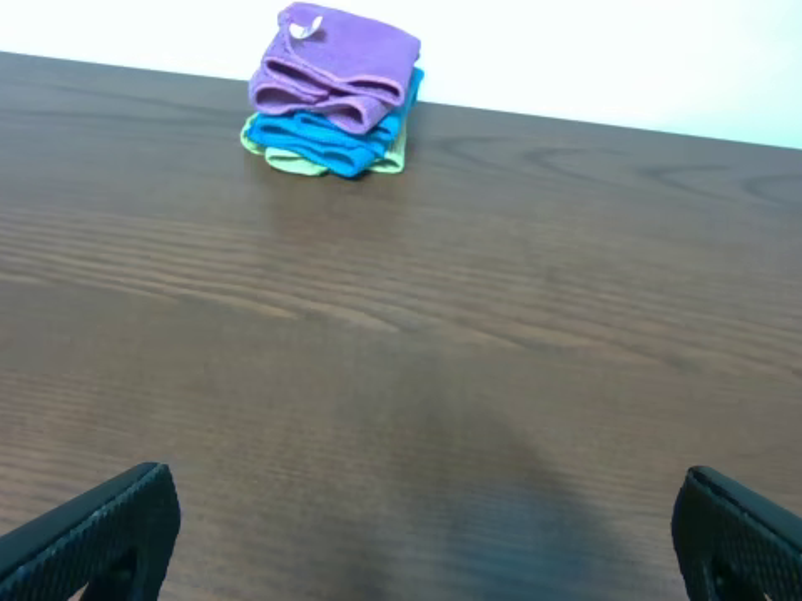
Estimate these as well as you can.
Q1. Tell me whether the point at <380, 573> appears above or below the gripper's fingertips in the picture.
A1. below

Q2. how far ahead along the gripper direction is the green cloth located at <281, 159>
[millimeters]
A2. 382 millimeters

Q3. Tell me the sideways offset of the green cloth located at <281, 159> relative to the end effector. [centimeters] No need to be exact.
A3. 12 centimeters left

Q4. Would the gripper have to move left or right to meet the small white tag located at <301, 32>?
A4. left

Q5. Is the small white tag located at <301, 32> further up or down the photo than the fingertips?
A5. up

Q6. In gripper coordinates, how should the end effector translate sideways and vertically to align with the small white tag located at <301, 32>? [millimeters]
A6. 91 millimeters left, 75 millimeters up

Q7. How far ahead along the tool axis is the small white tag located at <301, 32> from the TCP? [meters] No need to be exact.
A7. 0.38 meters

